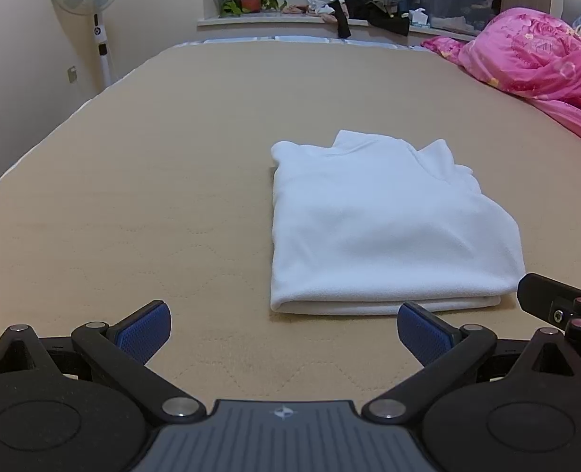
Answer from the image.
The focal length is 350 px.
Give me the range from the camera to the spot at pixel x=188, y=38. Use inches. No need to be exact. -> 71 inches
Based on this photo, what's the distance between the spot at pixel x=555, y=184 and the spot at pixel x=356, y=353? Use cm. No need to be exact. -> 52 centimeters
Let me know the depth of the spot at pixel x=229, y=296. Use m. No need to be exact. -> 0.31 meters
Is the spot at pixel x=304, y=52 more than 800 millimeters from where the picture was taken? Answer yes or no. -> yes
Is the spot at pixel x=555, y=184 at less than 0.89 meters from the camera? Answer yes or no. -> yes
